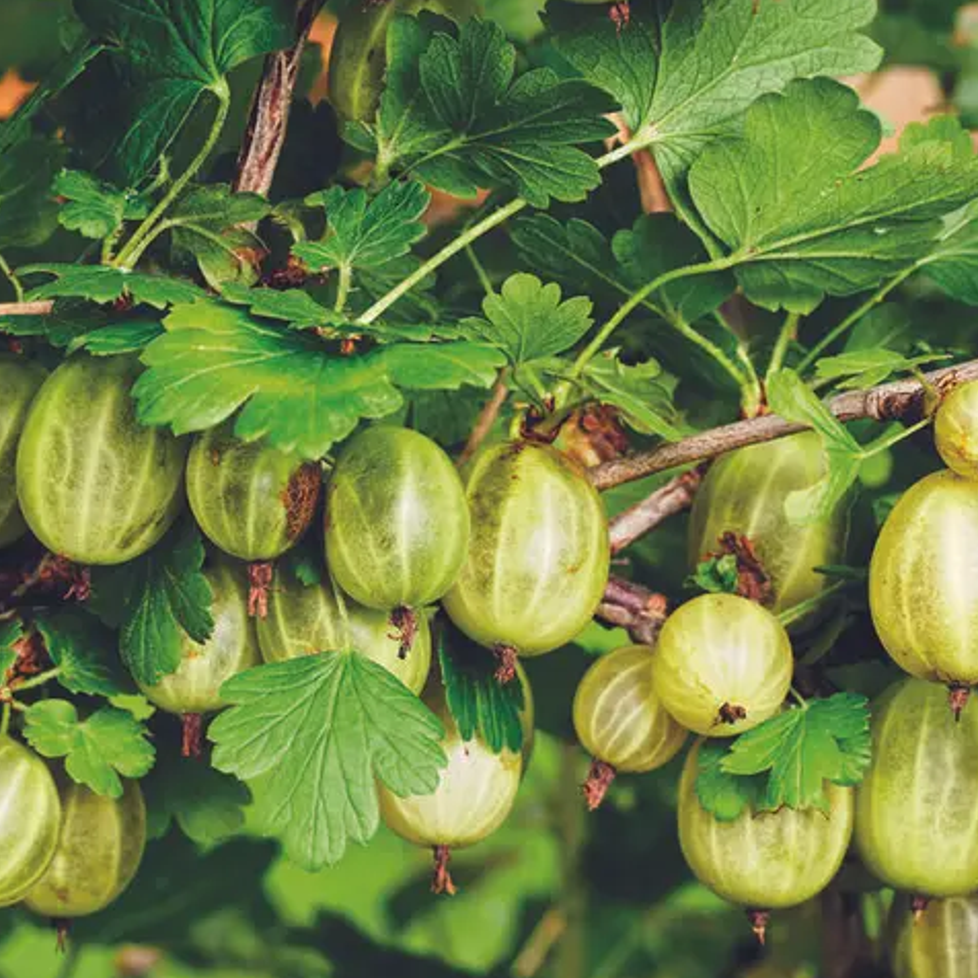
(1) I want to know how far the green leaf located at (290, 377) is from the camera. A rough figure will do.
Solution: 0.30 m
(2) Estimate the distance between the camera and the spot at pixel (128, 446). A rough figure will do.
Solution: 0.32 m
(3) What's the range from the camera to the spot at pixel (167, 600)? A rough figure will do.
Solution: 0.33 m
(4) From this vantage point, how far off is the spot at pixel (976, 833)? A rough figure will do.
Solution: 0.34 m
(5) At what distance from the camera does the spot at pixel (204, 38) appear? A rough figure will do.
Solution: 0.33 m
